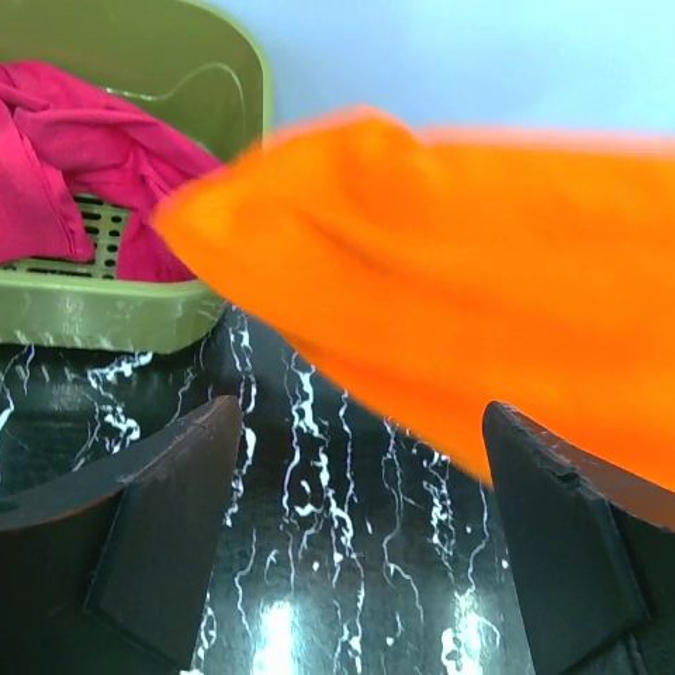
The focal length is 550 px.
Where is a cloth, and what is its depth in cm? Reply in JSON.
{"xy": [16, 137], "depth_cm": 41.6}
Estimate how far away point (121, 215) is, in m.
0.509
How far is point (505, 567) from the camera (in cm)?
53.0
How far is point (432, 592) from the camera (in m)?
0.496
